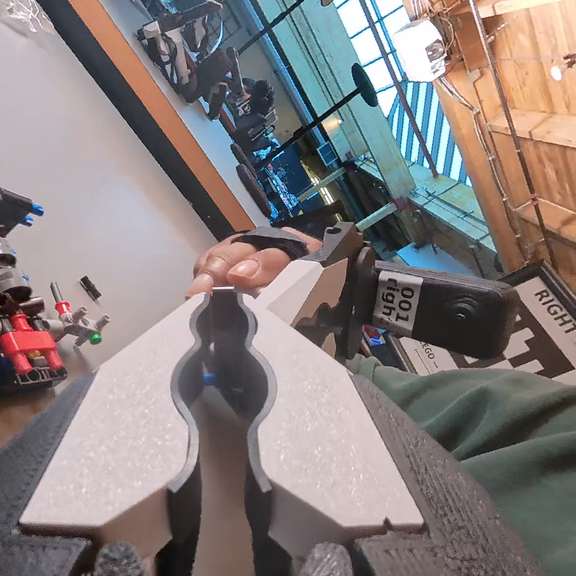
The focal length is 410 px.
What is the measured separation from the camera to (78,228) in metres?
0.285

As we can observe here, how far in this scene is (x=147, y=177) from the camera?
520 mm

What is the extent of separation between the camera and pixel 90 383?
0.084m

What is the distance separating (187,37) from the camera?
0.735 m

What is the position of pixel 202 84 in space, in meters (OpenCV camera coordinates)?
(-0.188, -0.401, 0.861)

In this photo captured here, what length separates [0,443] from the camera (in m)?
0.134

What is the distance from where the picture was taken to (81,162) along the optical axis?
14.15 inches

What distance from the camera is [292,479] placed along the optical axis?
6.9cm

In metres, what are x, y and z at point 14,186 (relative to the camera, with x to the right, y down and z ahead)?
(-0.175, -0.063, 0.243)

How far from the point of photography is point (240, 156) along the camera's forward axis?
4.322 ft

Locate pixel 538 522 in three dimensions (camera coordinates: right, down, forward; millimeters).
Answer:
(170, 167, 299)

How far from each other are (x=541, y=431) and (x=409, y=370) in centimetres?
46.5

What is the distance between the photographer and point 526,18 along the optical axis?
4580 millimetres
